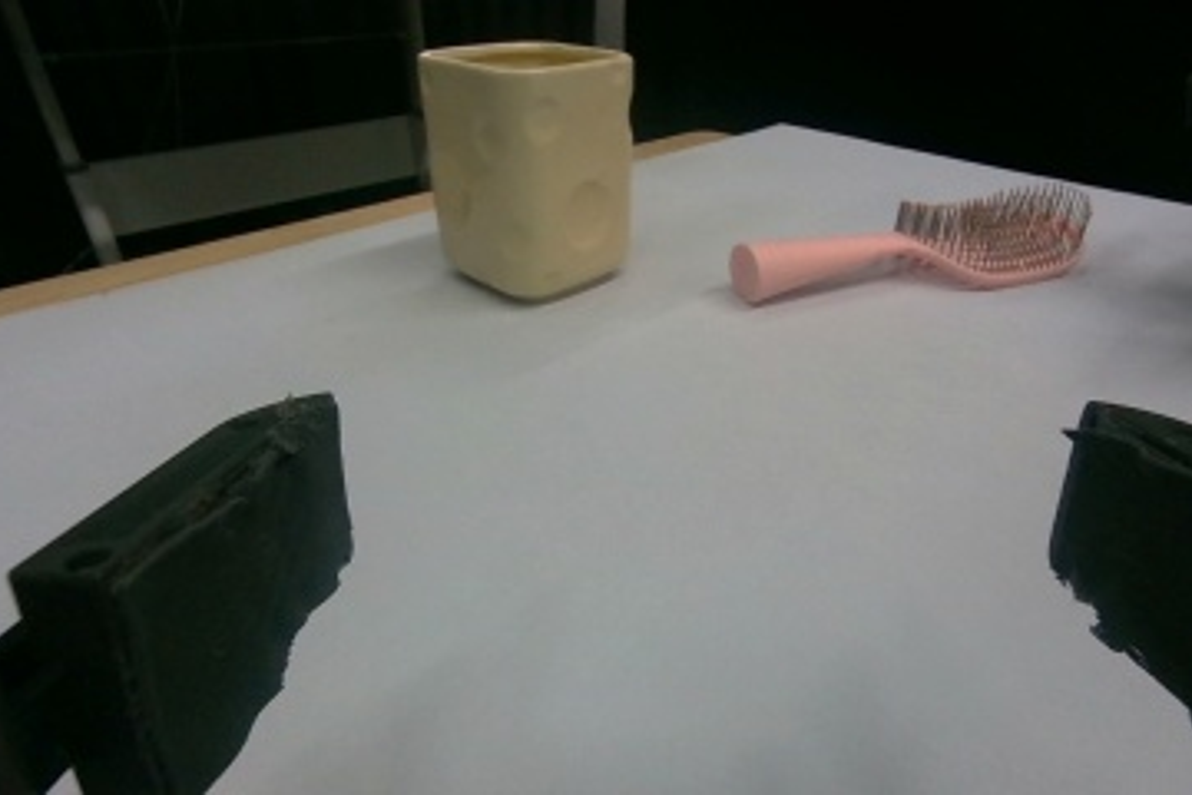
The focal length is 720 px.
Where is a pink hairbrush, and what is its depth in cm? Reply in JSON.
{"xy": [1001, 240], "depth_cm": 40.5}
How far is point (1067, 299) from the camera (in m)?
0.381
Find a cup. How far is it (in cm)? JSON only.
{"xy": [528, 101], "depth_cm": 30.5}
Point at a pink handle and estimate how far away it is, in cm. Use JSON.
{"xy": [776, 266], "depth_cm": 35.6}
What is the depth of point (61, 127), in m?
1.331
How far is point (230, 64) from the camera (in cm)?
151.0
